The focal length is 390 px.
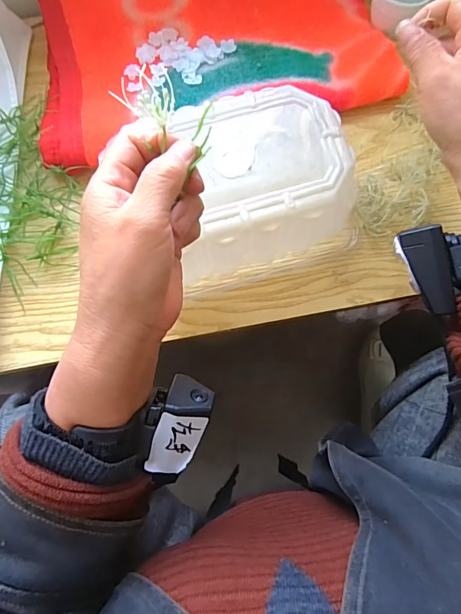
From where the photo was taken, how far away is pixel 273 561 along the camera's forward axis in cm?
24.3

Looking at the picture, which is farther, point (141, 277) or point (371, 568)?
point (371, 568)

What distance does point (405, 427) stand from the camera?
0.382 metres

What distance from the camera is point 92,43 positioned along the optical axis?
414mm

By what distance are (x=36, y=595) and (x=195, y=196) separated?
237 mm

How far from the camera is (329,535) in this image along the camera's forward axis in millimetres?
274

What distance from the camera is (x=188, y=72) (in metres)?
0.407

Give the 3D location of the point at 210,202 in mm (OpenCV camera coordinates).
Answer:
(-16, -81, 298)

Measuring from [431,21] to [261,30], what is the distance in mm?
207

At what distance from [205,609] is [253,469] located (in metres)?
0.539

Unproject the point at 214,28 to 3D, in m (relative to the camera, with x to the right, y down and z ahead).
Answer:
(-0.018, -0.309, 0.425)

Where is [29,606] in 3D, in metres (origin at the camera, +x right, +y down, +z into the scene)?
(-0.107, 0.159, 0.214)

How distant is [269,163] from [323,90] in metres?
0.154

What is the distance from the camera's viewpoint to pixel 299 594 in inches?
8.50

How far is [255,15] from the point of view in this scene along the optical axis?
0.428 m

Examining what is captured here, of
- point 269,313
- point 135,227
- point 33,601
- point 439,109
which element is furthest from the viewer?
point 269,313

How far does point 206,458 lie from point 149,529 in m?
0.385

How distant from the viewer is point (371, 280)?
1.240 feet

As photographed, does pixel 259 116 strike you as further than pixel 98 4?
No

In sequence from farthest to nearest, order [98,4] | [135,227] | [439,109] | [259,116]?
1. [98,4]
2. [259,116]
3. [439,109]
4. [135,227]

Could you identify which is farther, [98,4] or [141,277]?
[98,4]

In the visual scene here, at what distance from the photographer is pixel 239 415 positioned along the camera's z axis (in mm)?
760

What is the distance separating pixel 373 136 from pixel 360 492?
0.342 meters
